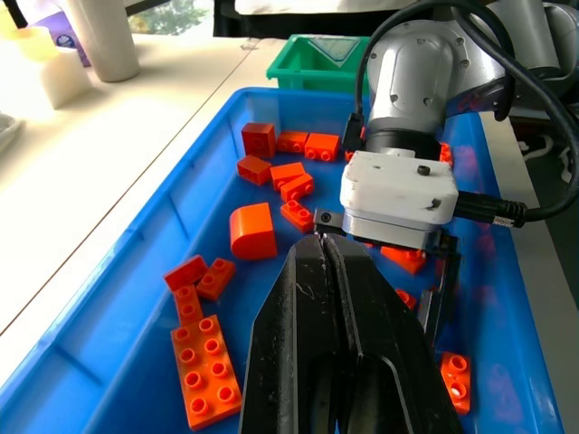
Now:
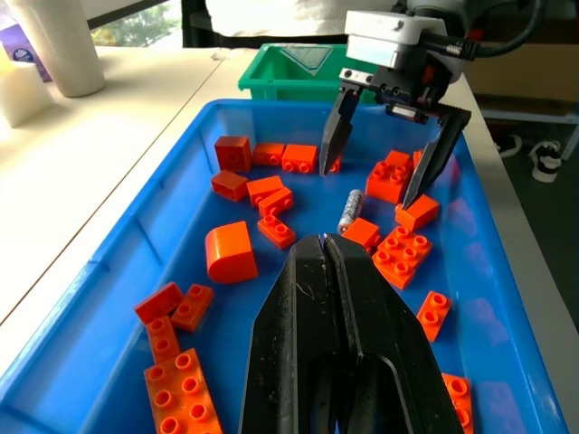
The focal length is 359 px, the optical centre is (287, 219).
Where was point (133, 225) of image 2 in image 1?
[165, 200]
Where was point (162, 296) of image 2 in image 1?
[188, 266]
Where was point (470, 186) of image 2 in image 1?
[485, 179]
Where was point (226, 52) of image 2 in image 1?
[255, 42]
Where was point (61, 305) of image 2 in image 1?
[102, 265]
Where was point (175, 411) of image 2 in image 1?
[198, 368]
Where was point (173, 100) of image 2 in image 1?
[203, 87]
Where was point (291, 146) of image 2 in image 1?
[314, 134]
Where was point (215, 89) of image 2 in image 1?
[244, 78]
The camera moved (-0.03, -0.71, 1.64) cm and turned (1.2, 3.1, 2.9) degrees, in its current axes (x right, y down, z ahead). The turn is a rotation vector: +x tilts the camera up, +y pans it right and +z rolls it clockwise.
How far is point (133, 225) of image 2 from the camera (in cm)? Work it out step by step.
In image 1: (165, 200)
Lens distortion: small
With the camera's turn undone = (165, 200) rotated by (-1.2, -3.1, -2.9) degrees = (142, 214)
Parallax in y = 214 - 225 = -11 px
Pixels from centre = 214 - 219 = -5 px
Depth = (focal length × move down - pixels from centre × move ahead) / parallax = (359 × (-0.71) - (-5) × 1.64) / (-11) = (-254.89 - (-8.2)) / (-11) = -246.69 / (-11) = 22.4 cm
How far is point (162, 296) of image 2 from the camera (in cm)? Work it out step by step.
In image 1: (188, 266)
Lens distortion: small
With the camera's turn undone = (188, 266) rotated by (-1.2, -3.1, -2.9) degrees = (169, 280)
Parallax in y = 280 - 296 = -16 px
Pixels from centre = 280 - 219 = 61 px
Depth = (focal length × move down - pixels from centre × move ahead) / parallax = (359 × (-0.71) - 61 × 1.64) / (-16) = (-254.89 - 100.04) / (-16) = -354.93 / (-16) = 22.2 cm
